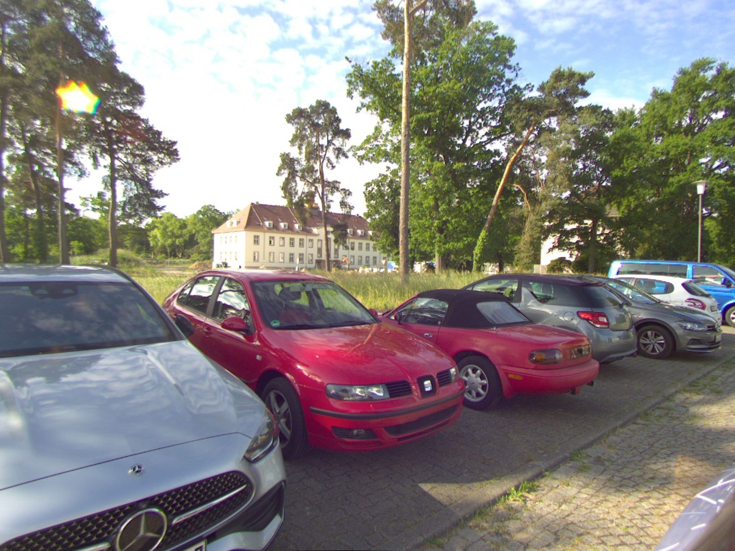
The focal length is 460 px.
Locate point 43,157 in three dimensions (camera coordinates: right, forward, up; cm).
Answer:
(-3292, 4463, 1154)

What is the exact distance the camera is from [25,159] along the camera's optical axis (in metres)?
37.5

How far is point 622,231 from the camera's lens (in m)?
56.0

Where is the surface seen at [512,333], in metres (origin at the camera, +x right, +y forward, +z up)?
(1.55, 4.98, -0.60)

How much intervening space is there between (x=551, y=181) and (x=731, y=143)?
30.6 meters

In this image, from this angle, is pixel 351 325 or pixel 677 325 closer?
pixel 351 325

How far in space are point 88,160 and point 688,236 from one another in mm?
63092

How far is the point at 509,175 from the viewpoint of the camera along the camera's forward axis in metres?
45.4

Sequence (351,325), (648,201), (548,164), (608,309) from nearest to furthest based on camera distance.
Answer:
(351,325), (608,309), (548,164), (648,201)

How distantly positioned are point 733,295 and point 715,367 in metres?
8.59

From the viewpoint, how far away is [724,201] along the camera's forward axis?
169 ft

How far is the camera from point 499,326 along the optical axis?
5.20m

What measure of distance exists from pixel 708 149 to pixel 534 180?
27.9 metres

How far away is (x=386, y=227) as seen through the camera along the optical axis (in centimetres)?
7367

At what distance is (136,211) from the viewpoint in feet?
145

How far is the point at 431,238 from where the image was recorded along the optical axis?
4799 centimetres

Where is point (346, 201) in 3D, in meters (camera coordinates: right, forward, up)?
(-2.79, 57.81, 9.01)

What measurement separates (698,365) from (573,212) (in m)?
45.9

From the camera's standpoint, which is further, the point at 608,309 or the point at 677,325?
the point at 677,325

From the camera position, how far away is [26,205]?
149 feet

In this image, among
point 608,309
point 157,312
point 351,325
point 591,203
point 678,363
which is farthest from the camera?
point 591,203

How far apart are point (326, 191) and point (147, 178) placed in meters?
21.8

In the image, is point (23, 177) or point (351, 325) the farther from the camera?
point (23, 177)
